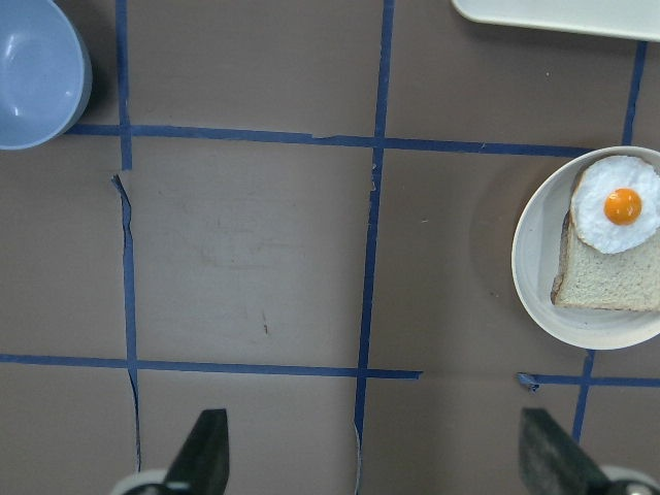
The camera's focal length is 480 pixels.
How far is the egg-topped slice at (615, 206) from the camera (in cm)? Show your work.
Physical span ≈ 9.2 cm
Opposite edges: (615, 156), (615, 253)
Apparent span = 253 − 156 = 97 px
Depth = focal length × physical span / apparent span = 480 × 9.2 / 97 = 45.5 cm
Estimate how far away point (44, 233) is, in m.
0.47
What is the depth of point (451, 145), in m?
0.46
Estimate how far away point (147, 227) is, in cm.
47.5
